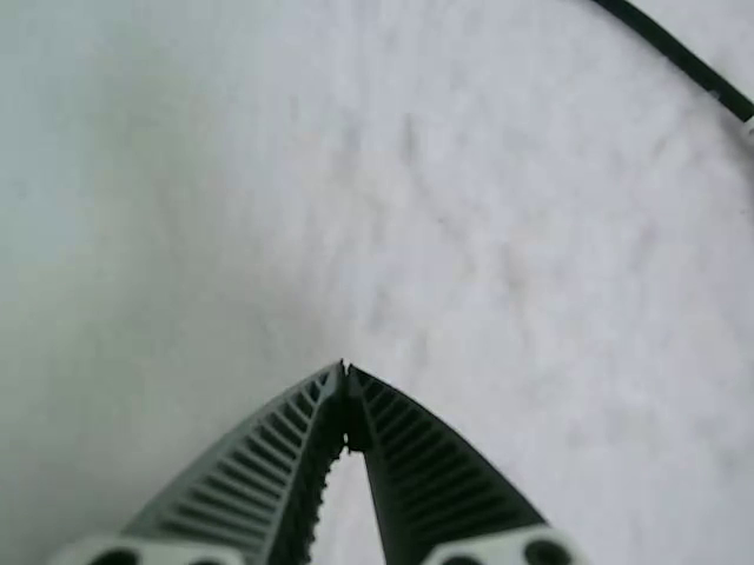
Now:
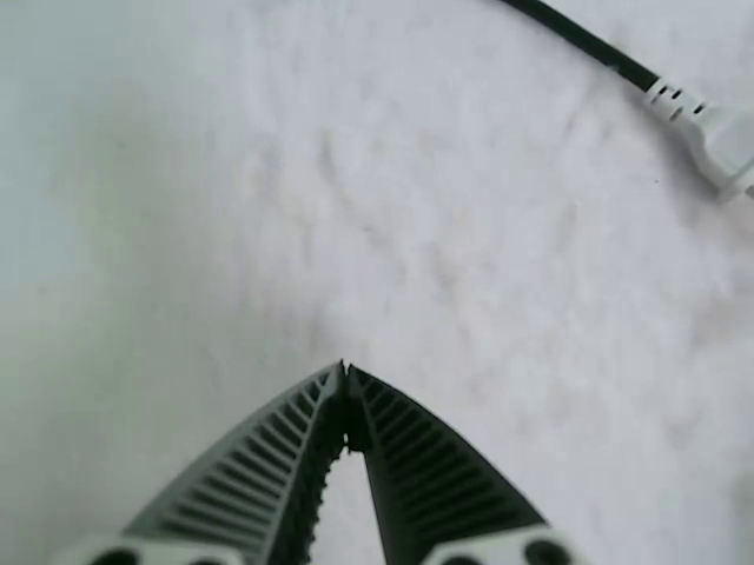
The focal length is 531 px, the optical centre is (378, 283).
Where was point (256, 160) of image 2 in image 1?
[337, 139]
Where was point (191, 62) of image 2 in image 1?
[284, 33]
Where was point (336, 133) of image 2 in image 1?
[421, 122]
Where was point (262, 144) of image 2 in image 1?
[345, 123]
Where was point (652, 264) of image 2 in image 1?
[725, 294]
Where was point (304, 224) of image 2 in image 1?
[378, 208]
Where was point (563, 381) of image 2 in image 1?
[620, 399]
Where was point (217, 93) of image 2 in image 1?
[307, 67]
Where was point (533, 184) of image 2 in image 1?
[615, 198]
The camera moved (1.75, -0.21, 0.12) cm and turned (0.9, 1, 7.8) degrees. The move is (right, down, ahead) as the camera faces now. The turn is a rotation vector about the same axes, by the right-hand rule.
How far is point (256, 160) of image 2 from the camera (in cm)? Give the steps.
Match in image 1: (337, 139)
Lens distortion: small
Without the rotation = (337, 139) rotated by (-0.9, -1, -7.8) degrees = (309, 155)
Disparity in x = 309 - 256 = 53 px
Pixels from centre = 309 - 378 = -69 px
Depth = (focal length * move right - pixels from centre * move ahead) / disparity = (531 * 1.75 - (-69) * 0.12) / 53 = (929.25 - (-8.28)) / 53 = 937.53 / 53 = 17.7 cm
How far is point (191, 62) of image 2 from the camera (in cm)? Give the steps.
Match in image 1: (284, 33)
Lens distortion: small
Without the rotation = (284, 33) rotated by (-0.9, -1, -7.8) degrees = (243, 58)
Disparity in x = 243 - 191 = 52 px
Pixels from centre = 243 - 378 = -135 px
Depth = (focal length * move right - pixels from centre * move ahead) / disparity = (531 * 1.75 - (-135) * 0.12) / 52 = (929.25 - (-16.2)) / 52 = 945.45 / 52 = 18.2 cm
